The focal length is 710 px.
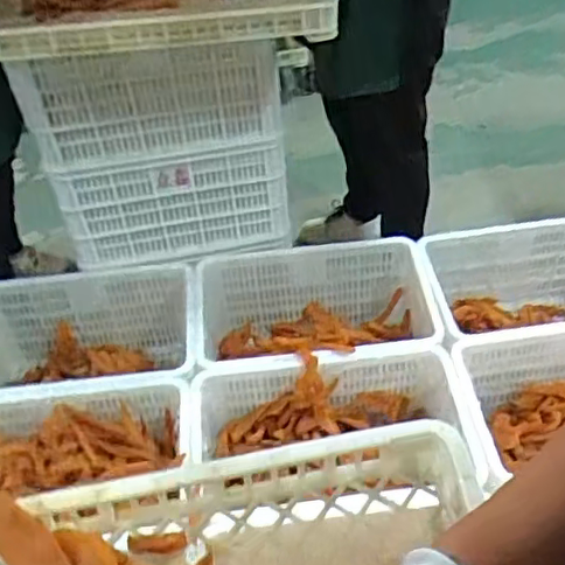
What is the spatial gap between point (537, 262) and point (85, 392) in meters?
1.122

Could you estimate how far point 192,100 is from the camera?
1543 millimetres

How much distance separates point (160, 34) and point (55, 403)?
0.726 meters

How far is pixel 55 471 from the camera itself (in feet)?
4.393

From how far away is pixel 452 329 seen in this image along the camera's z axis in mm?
1469

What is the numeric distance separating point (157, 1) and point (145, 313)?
70.4 centimetres

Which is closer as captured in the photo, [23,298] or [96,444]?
[96,444]

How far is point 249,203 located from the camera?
1.722 meters

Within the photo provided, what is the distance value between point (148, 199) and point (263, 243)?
0.283m

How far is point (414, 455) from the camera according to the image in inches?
23.09

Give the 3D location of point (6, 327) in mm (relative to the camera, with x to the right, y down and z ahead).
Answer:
(-664, 116, 1766)

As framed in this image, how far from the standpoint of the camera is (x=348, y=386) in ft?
4.864

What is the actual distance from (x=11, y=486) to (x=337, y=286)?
86.3 cm

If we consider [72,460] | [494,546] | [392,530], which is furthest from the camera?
[72,460]

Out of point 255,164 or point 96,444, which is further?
point 255,164

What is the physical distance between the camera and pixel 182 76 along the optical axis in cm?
146.9

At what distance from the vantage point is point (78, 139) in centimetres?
159.6

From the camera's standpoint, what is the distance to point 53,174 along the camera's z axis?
5.345 ft

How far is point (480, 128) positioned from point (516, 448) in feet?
4.427

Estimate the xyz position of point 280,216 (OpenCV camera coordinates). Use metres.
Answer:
(-0.001, -0.153, 1.756)

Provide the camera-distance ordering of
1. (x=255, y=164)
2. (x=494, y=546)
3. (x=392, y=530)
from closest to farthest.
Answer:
(x=494, y=546)
(x=392, y=530)
(x=255, y=164)

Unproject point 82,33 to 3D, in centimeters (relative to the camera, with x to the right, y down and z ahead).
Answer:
(-34.2, -42.2, 132.9)

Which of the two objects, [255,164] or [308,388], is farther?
[255,164]
